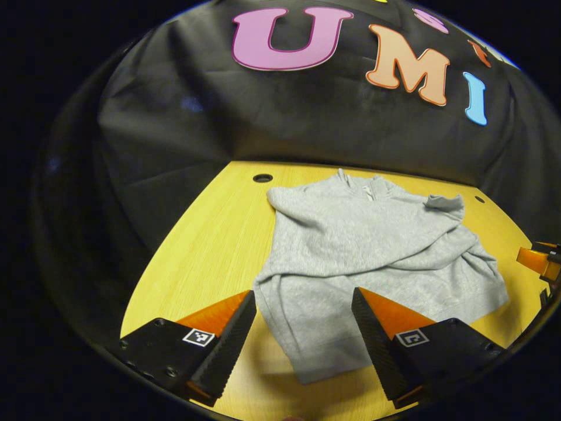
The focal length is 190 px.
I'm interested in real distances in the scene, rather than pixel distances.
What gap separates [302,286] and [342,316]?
6.5 centimetres

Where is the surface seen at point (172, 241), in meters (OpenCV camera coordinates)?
(-0.193, 0.060, 0.288)

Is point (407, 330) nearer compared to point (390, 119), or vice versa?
point (407, 330)

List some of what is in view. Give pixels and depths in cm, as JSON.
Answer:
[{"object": "yellow table", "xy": [207, 245], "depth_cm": 28.4}, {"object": "grey sweatshirt", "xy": [364, 245], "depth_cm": 24.2}]

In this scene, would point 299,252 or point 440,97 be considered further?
point 440,97

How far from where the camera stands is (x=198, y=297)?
203 mm

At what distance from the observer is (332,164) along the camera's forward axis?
56.8cm

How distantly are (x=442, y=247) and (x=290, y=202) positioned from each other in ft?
0.963

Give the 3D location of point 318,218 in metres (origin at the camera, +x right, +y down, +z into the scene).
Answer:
(0.057, 0.015, 0.277)

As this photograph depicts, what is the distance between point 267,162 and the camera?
0.577 meters

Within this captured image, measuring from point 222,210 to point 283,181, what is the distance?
18.5 centimetres

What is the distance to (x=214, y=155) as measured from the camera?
55.6 centimetres

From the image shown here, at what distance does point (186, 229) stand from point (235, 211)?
10.5 cm

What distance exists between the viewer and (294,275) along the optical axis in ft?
0.754

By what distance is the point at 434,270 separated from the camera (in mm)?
209

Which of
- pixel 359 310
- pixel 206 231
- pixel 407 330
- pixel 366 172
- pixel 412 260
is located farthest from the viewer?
pixel 366 172

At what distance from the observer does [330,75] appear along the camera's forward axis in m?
0.369

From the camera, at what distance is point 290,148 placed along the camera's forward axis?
543mm
